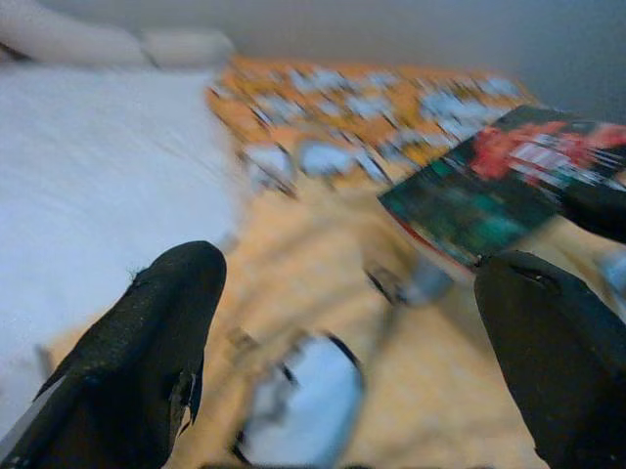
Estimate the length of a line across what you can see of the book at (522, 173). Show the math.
True span ≈ 20.4 cm
Edges: (416, 239), (604, 123)
Span in the image = sqrt((604 - 416)^2 + (239 - 123)^2) = 221 px
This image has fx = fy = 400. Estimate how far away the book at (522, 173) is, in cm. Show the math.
Distance = focal length * true span / span in the image = 400 * 20.4 / 221 = 36.9 cm
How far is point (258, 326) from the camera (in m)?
0.344
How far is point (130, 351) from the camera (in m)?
0.061
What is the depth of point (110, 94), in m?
1.017
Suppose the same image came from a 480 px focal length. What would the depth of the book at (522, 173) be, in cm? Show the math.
Distance = focal length * true span / span in the image = 480 * 20.4 / 221 = 44.3 cm
